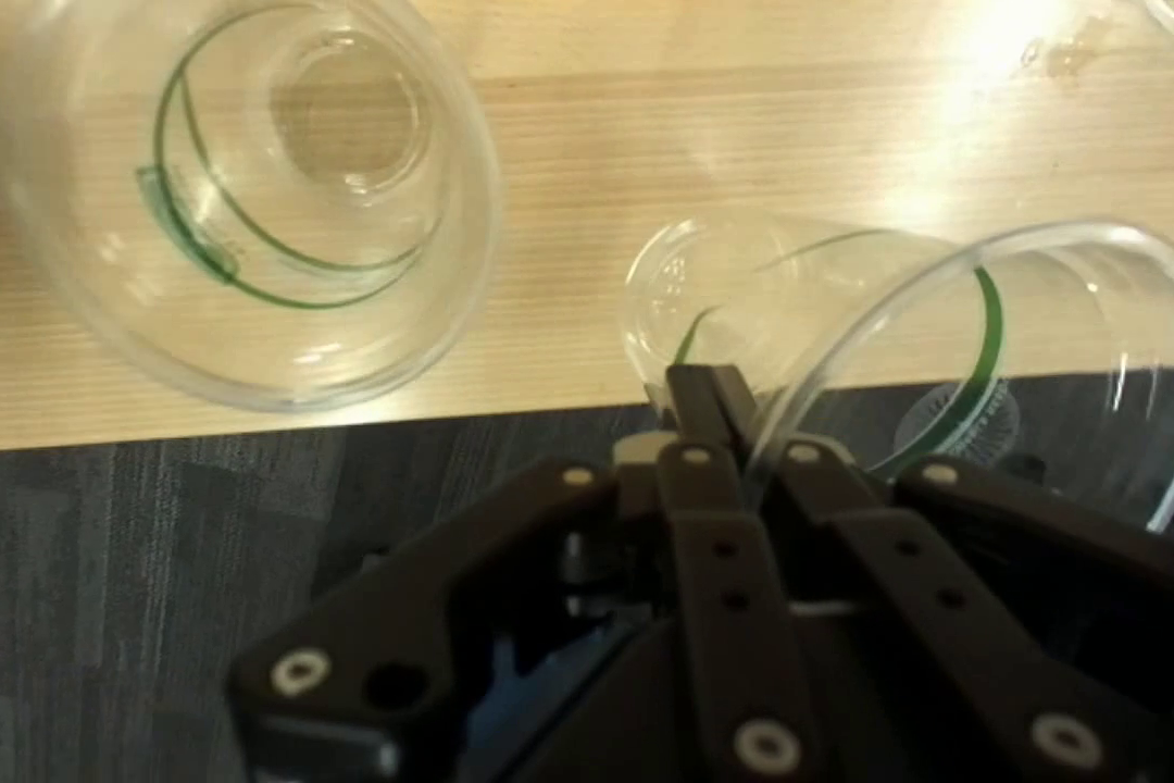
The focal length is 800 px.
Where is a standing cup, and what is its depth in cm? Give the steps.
Location: (247, 208)
Edge pixels: (11, 207), (496, 207)
Size in the image = 496 - 11 = 485 px
Real size ~ 16.9 cm
Distance = focal length * real size / size in the image = 800 * 16.9 / 485 = 27.9 cm
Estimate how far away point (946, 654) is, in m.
0.078
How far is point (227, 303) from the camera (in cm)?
29.8
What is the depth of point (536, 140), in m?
0.280
